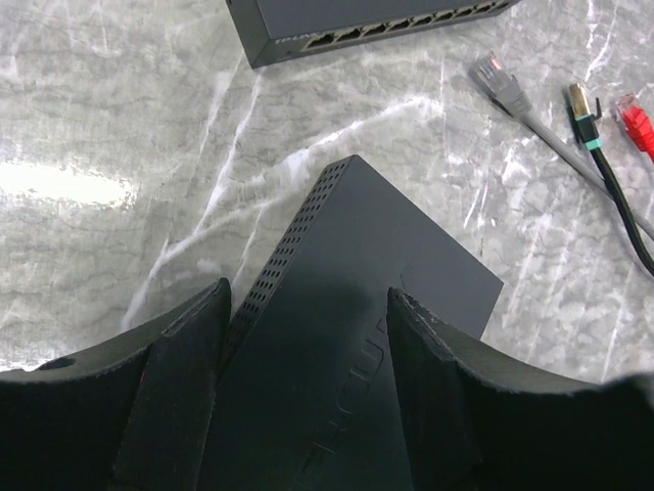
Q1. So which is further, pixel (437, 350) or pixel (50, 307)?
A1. pixel (50, 307)

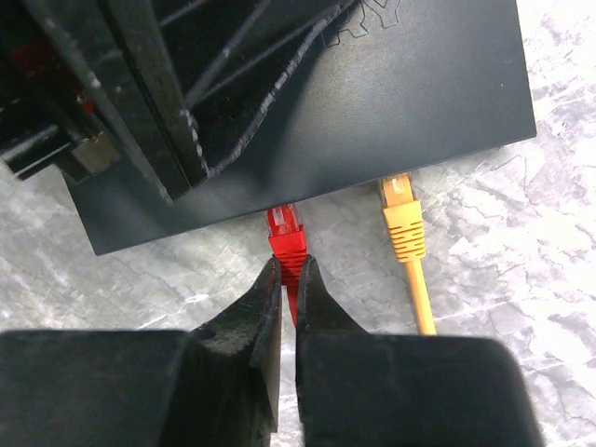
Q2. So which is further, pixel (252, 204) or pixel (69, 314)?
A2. pixel (69, 314)

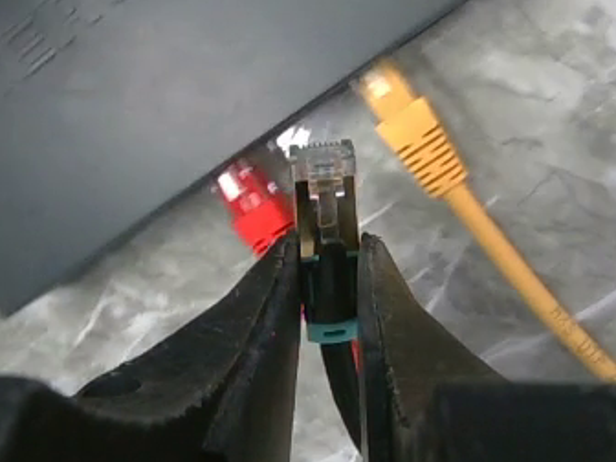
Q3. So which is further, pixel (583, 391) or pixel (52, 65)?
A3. pixel (52, 65)

